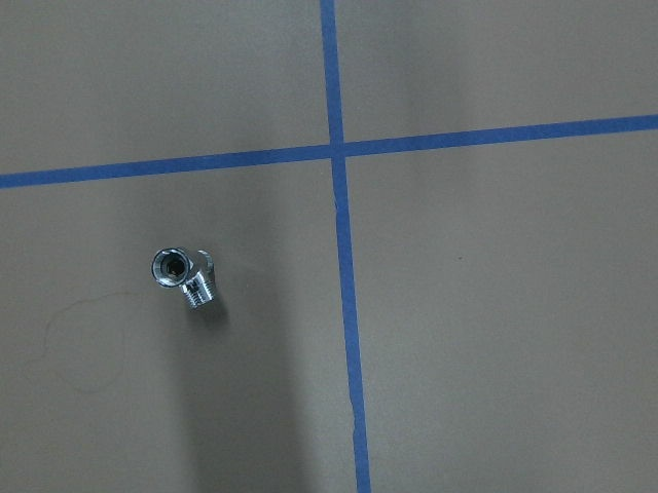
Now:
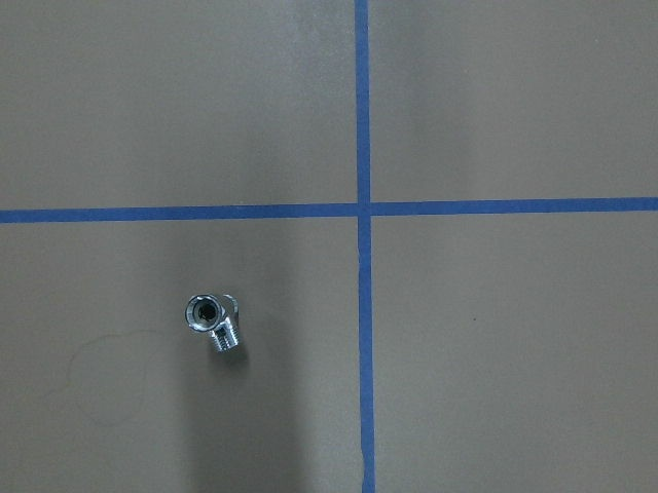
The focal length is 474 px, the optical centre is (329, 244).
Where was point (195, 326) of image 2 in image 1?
[163, 281]
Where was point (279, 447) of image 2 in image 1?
[266, 402]
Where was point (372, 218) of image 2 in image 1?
[347, 159]
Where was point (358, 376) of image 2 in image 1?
[342, 325]
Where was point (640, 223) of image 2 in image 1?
[634, 145]
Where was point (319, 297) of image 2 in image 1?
[296, 246]
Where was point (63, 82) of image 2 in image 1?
[10, 37]
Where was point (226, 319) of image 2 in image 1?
[198, 274]
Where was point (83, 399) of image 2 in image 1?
[64, 365]
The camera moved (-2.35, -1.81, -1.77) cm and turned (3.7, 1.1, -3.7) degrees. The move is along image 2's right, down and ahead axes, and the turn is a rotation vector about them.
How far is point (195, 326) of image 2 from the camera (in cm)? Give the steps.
Same point in image 1: (163, 281)
Lens distortion: small
With the camera's turn undone = (163, 281) rotated by (-3.7, -1.1, 3.7) degrees = (149, 301)
Parallax in x = 149 − 195 = -46 px
Pixels from centre = 149 − 329 = -180 px
Depth = (focal length × move right − pixels from centre × move ahead) ÷ parallax = (474 × (-2.35) − (-180) × (-1.77)) ÷ (-46) = (-1113.9 − 318.6) ÷ (-46) = -1432.5 ÷ (-46) = 31.1 cm
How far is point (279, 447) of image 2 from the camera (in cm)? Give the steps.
Same point in image 1: (266, 402)
Lens distortion: small
With the camera's turn undone = (266, 402) rotated by (-3.7, -1.1, 3.7) degrees = (244, 432)
Parallax in x = 244 − 279 = -35 px
Pixels from centre = 244 − 329 = -85 px
Depth = (focal length × move right − pixels from centre × move ahead) ÷ parallax = (474 × (-2.35) − (-85) × (-1.77)) ÷ (-35) = (-1113.9 − 150.45) ÷ (-35) = -1264.35 ÷ (-35) = 36.1 cm
